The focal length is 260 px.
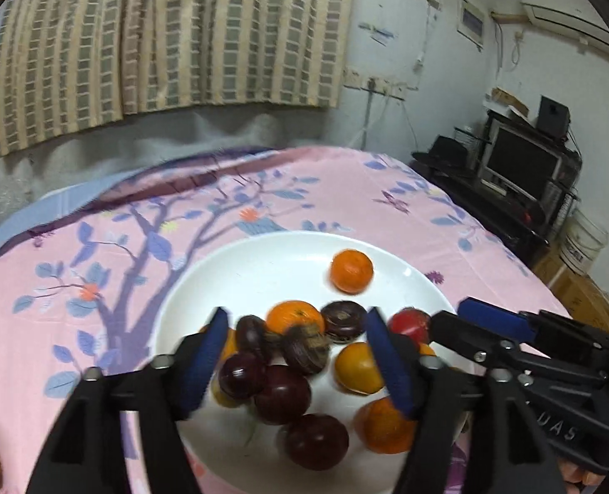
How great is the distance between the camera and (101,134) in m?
0.653

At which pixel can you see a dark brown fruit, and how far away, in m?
[344, 322], 0.200 m

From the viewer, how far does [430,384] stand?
2.52 inches

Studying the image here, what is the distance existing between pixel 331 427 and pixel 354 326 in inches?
3.66

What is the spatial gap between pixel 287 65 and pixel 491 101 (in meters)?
1.088

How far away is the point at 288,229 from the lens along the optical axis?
0.329 metres

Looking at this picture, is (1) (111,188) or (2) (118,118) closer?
(1) (111,188)

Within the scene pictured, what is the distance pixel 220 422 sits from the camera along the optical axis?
0.441 ft

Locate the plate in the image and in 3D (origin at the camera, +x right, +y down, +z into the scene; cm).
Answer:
(233, 266), at (-6.8, 1.9, 24.2)

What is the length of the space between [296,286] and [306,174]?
12.02 inches

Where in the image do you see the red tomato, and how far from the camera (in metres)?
(410, 324), 0.197 metres

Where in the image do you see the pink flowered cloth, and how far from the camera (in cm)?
(92, 274), 21.9 cm

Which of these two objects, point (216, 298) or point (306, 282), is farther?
point (306, 282)

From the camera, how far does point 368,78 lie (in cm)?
91.3

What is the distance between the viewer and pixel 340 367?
0.162 m

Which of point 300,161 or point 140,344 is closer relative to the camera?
point 140,344

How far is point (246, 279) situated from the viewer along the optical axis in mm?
244

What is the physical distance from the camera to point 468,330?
0.339 ft

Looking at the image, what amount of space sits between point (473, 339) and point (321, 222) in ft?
0.923

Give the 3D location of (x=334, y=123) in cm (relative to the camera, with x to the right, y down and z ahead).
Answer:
(13.1, -52.5, 99.3)

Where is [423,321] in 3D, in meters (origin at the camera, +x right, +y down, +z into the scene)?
(0.104, 0.065, 0.200)

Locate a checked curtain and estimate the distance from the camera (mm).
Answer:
(167, 50), 529 mm
